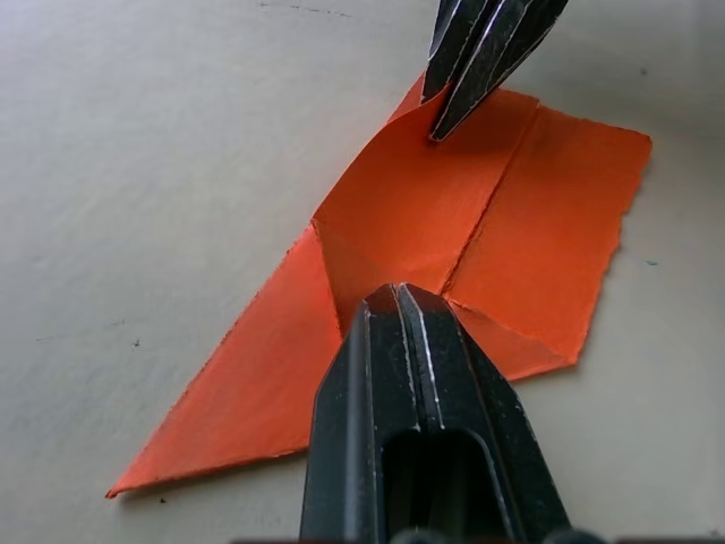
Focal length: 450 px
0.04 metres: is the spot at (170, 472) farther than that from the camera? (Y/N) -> Y
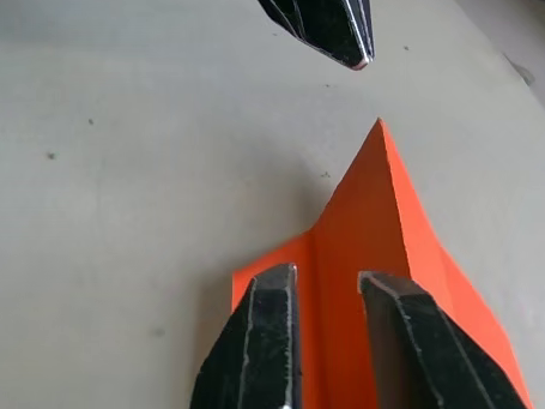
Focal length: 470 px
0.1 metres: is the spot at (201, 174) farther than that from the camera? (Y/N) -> Y
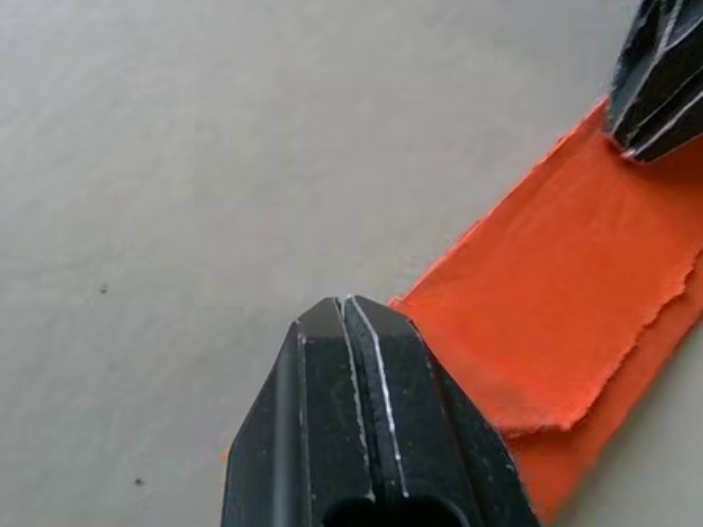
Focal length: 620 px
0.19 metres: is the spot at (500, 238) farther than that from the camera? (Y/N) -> N
